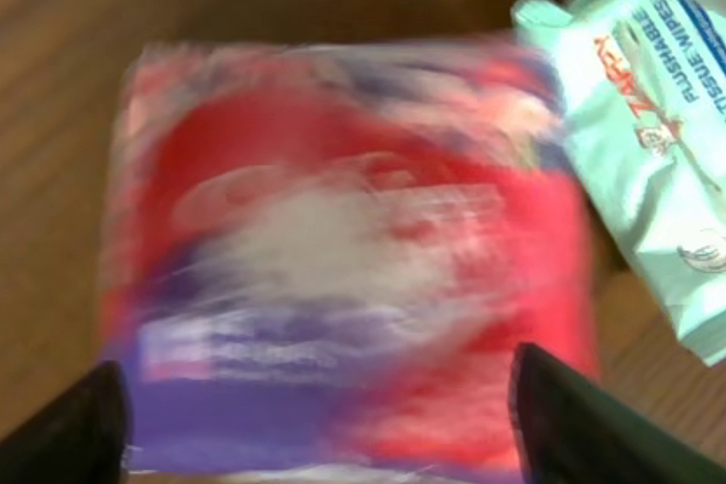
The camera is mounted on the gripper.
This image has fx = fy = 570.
* **end effector lateral offset to the packet at pixel <711, 154>:** right 12 centimetres
* **remaining end effector advance to the packet at pixel <711, 154>:** 9 centimetres
